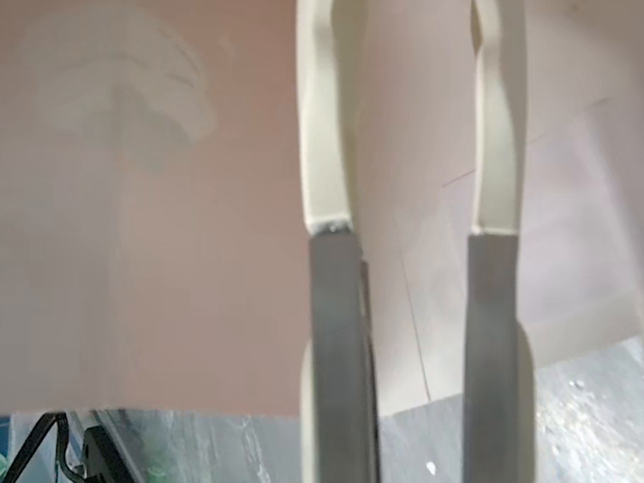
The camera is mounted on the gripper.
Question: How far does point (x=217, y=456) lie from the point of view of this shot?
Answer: 12.8 inches

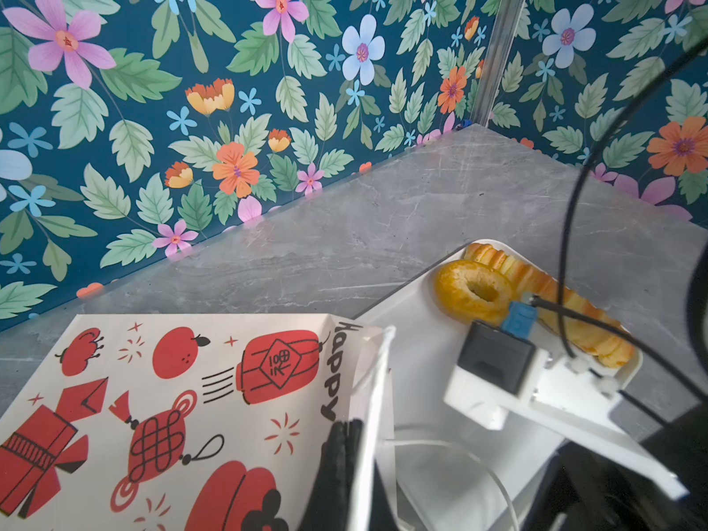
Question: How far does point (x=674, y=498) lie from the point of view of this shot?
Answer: 4.7 inches

